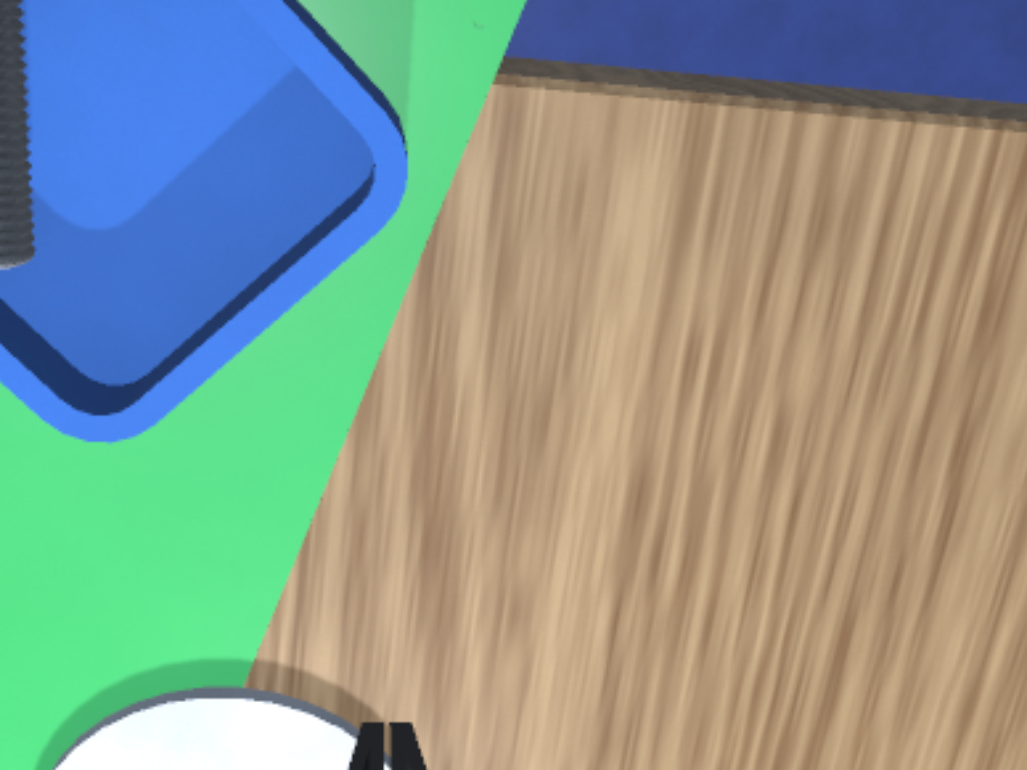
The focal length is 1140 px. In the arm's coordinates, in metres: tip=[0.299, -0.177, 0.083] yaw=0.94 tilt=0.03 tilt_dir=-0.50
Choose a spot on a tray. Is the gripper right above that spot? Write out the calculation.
Tray: pixel (120, 35)
Where the gripper would land: (381, 374)
Error right in the image ≈ -0.053 m
Error up in the image ≈ 0.078 m
Image right, in the arm's axes = (cos(yaw), sin(yaw)) = (cos(0.94), sin(0.94)) = (0.590, 0.808)
Image up, in the arm's axes = (-sin(yaw), cos(yaw)) = (-0.808, 0.590)
Move = error right × image right + error up × image up = -0.053 × (0.590, 0.808) + 0.078 × (-0.808, 0.590) = (-0.094, 0.003) m
New position = tip + move = (0.299, -0.177) + (-0.094, 0.003) = (0.205, -0.174) m
Distance to move = √((-0.094)² + 0.003²) = 0.094 m
Lined up (within 0.02 m)? 0.094 ≥ 0.02, so no
